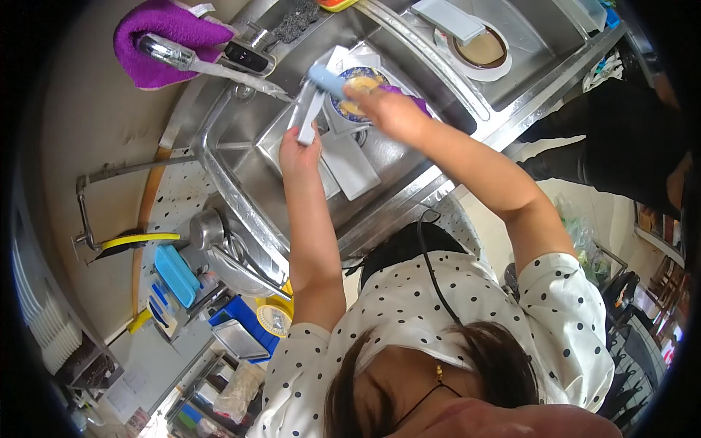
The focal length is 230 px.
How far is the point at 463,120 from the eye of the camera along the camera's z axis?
483 mm

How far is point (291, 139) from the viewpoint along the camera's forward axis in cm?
36.2

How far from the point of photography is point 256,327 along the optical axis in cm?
126.8

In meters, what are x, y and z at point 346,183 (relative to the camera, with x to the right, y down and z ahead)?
(-0.024, -0.112, 0.630)

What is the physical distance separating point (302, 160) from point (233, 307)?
1.337 m

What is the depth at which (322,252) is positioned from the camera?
35.3 centimetres

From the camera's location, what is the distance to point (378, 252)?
483mm

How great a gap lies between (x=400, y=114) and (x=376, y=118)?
40 millimetres

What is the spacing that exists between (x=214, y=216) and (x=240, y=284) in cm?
31.3

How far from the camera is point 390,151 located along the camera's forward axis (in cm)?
61.8

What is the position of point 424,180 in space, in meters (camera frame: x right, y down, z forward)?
(0.139, -0.086, 0.432)

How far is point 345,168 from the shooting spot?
2.056 feet

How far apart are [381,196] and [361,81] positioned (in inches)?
13.18

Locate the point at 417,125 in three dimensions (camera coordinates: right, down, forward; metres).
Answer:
(0.092, -0.146, 0.304)

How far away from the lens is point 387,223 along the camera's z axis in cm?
47.1

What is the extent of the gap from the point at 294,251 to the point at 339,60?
21.31 inches

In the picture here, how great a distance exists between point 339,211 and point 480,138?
45.1 centimetres

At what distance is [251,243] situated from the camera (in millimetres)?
711
